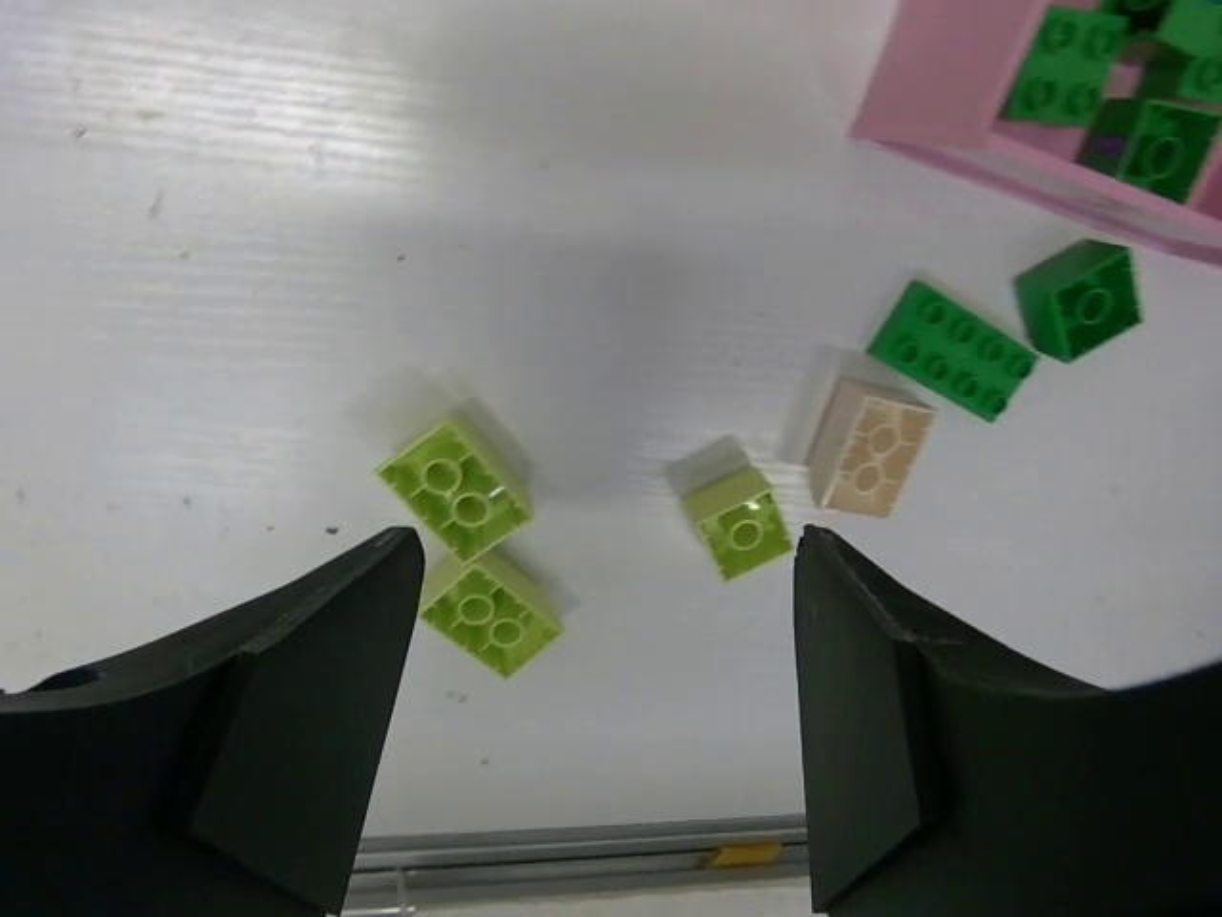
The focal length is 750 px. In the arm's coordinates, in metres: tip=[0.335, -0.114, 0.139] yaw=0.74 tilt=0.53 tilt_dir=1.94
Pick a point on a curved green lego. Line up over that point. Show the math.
Curved green lego: pixel (447, 476)
Where the gripper would land: (523, 376)
Gap right in the image ~ -0.028 m
Gap up in the image ~ -0.028 m
Image right, in the arm's axes = (cos(yaw), sin(yaw)) = (cos(0.74), sin(0.74)) = (0.738, 0.674)
Image up, in the arm's axes = (-sin(yaw), cos(yaw)) = (-0.674, 0.738)
Move = gap right * image right + gap up * image up = -0.028 * (0.738, 0.674) + (-0.028) * (-0.674, 0.738) = (-0.002, -0.040) m
New position = tip + move = (0.335, -0.114) + (-0.002, -0.040) = (0.333, -0.154) m
Distance to move = sqrt((-0.002)**2 + (-0.040)**2) = 0.040 m
Lined up before the move (within 0.02 m)? 0.040 >= 0.02, so no
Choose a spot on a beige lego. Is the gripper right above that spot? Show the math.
Beige lego: pixel (871, 428)
Where the gripper would land: (523, 376)
Gap right in the image ~ 0.125 m
Gap up in the image ~ -0.020 m
Image right, in the arm's axes = (cos(yaw), sin(yaw)) = (cos(0.74), sin(0.74)) = (0.738, 0.674)
Image up, in the arm's axes = (-sin(yaw), cos(yaw)) = (-0.674, 0.738)
Move = gap right * image right + gap up * image up = 0.125 * (0.738, 0.674) + (-0.020) * (-0.674, 0.738) = (0.106, 0.069) m
New position = tip + move = (0.335, -0.114) + (0.106, 0.069) = (0.441, -0.045) m
Distance to move = sqrt(0.106**2 + 0.069**2) = 0.126 m
Lined up (within 0.02 m)? 0.126 >= 0.02, so no
